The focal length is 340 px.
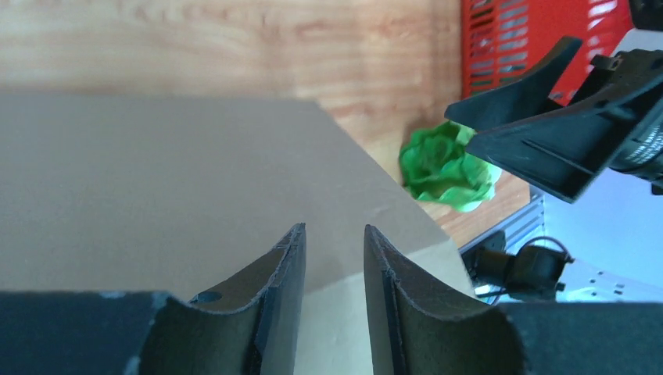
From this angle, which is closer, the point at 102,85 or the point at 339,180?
the point at 339,180

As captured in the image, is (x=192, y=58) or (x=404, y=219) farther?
(x=192, y=58)

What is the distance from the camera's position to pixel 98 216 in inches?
5.64

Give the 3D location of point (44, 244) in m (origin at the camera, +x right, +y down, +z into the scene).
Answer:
(-0.111, 0.020, 0.126)

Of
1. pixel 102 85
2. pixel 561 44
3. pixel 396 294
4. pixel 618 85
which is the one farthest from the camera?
pixel 561 44

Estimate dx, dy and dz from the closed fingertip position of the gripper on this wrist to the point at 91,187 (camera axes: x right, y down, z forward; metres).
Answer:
(-0.115, -0.019, 0.008)

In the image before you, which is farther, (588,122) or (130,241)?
(588,122)

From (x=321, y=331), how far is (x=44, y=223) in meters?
0.119

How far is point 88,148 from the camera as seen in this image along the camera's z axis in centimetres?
18.3

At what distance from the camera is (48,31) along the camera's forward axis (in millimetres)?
244

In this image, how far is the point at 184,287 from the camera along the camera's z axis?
126mm

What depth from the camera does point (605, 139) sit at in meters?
0.216

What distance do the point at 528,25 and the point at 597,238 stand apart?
1.753 feet

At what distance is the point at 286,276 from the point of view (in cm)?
9.0

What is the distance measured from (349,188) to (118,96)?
0.212 meters

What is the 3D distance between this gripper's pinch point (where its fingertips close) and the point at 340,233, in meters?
0.020

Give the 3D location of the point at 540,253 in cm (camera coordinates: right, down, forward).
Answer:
(32.0, 9.9, 52.9)

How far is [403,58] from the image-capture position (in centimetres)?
47.6

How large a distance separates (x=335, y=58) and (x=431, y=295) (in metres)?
0.377

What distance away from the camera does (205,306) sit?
6.8 centimetres

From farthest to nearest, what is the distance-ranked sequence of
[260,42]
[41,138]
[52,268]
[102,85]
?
[260,42] → [102,85] → [41,138] → [52,268]

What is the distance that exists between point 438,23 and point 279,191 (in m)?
0.461

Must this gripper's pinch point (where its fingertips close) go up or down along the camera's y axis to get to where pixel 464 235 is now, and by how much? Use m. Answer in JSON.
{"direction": "down", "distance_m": 0.063}

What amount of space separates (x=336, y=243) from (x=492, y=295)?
0.565 m

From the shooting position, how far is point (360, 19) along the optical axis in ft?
1.389

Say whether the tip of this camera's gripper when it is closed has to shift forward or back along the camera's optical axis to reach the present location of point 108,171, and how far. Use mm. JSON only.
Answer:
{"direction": "forward", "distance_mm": 20}

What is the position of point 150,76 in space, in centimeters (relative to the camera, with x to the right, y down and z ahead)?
(-16.0, -9.8, 28.7)
